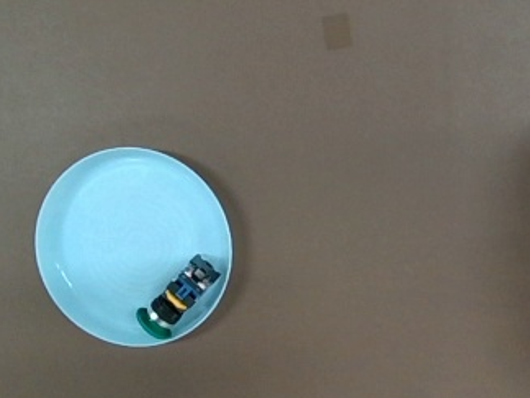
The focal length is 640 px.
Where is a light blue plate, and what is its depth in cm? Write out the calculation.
Pixel: (125, 218)
Edge pixels: (133, 148), (133, 346)
Apparent size = 346 - 148 = 198 px
Real size ≈ 18.5 cm
Distance from the camera = focal length * real size / apparent size = 640 * 18.5 / 198 = 59.8 cm
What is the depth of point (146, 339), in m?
0.59
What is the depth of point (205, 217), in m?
0.59
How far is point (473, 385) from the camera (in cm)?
59.7
